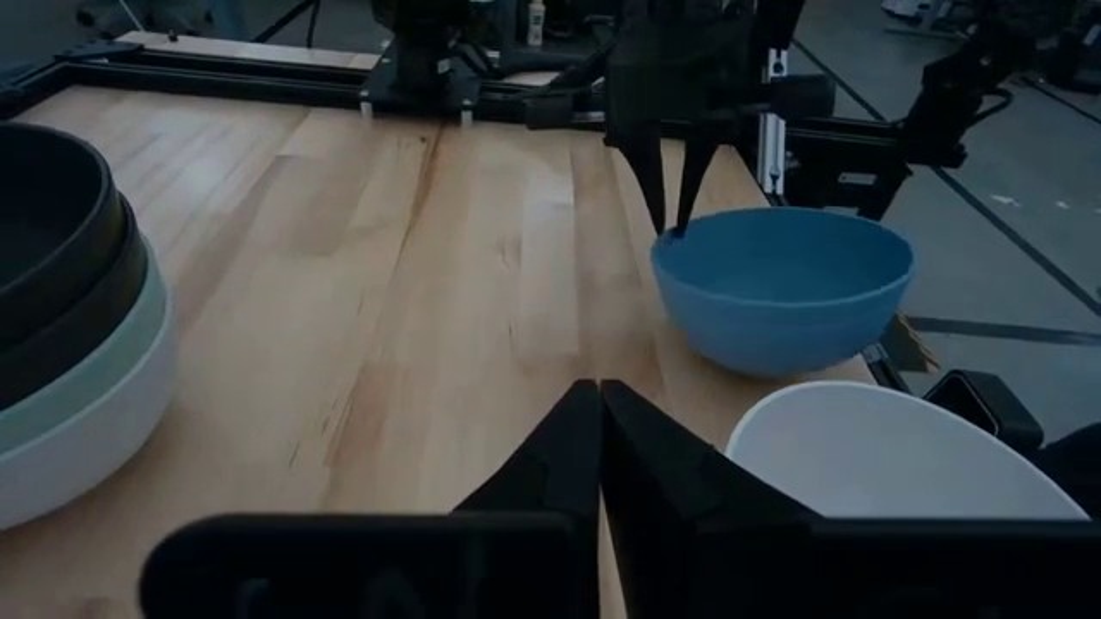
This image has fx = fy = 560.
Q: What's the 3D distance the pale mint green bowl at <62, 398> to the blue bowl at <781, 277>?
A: 39.7 centimeters
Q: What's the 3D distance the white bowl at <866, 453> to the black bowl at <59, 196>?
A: 38.9 centimeters
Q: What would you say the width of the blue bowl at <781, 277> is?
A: 12.9 centimeters
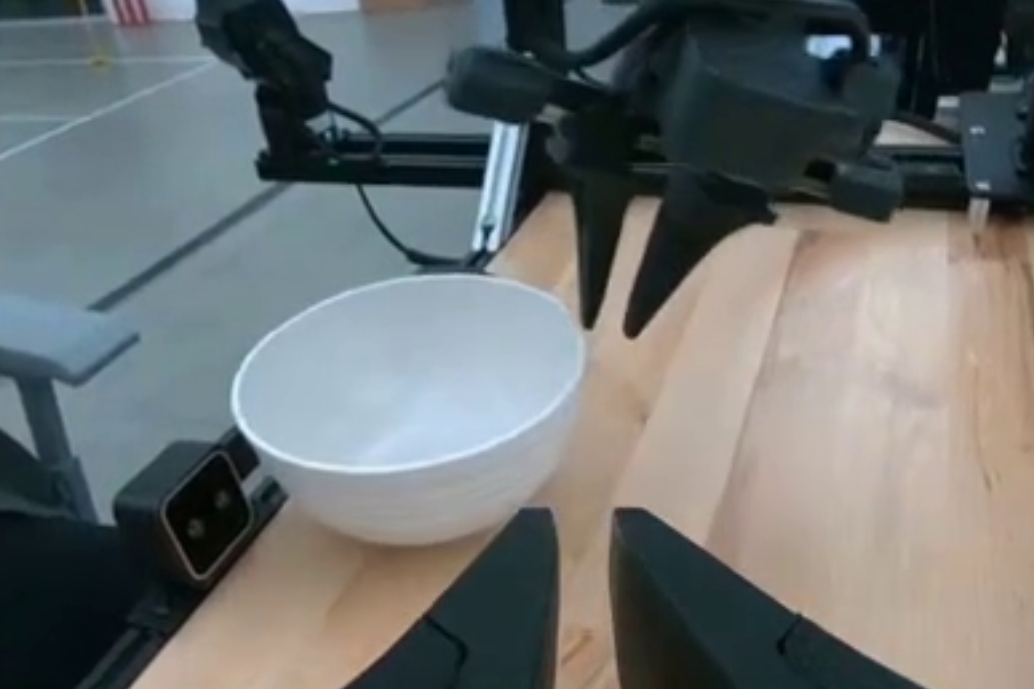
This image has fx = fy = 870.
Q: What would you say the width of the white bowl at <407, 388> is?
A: 13.8 centimeters
